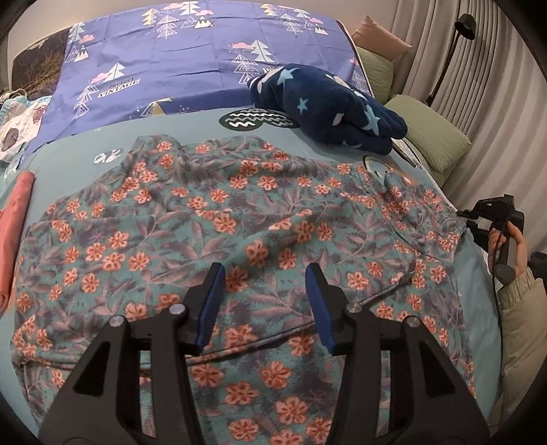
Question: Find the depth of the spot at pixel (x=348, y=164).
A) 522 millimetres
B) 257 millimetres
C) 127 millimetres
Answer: B

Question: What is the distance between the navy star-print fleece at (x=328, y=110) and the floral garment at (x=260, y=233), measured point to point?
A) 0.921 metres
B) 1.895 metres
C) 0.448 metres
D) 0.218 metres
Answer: D

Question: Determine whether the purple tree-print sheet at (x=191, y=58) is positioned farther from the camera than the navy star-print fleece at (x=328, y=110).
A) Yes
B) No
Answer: A

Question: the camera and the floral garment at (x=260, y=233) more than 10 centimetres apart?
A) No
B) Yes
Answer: B

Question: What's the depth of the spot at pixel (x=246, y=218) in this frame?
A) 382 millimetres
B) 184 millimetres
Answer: B

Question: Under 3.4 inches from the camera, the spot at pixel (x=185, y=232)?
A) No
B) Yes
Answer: A

